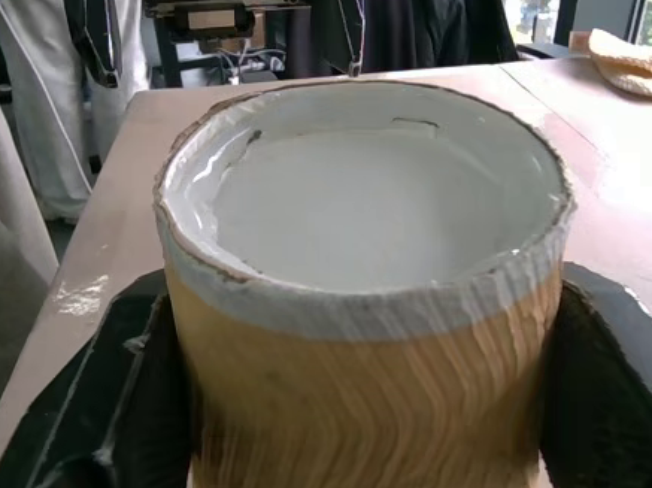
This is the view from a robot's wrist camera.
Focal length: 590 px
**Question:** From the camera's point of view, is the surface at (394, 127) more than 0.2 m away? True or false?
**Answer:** False.

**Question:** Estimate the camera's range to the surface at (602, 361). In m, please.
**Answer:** 0.067

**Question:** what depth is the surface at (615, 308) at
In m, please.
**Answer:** 0.072

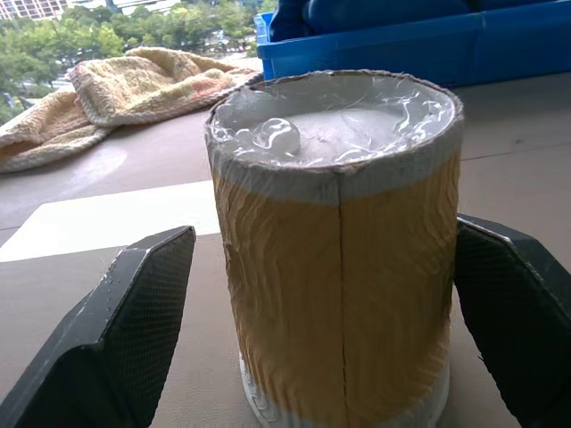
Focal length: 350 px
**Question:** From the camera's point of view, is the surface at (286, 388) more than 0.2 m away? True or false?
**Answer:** False.

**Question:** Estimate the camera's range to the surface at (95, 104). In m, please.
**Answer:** 0.364

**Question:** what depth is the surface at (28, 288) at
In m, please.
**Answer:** 0.177

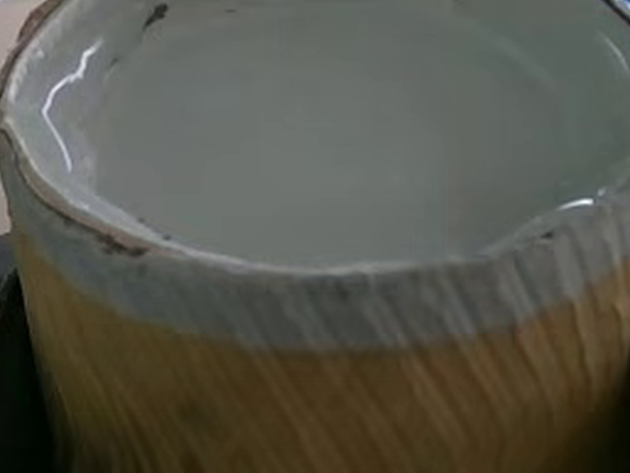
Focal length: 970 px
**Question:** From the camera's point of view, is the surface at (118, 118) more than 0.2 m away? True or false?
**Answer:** False.

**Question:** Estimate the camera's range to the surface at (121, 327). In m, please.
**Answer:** 0.062

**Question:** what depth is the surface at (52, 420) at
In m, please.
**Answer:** 0.072

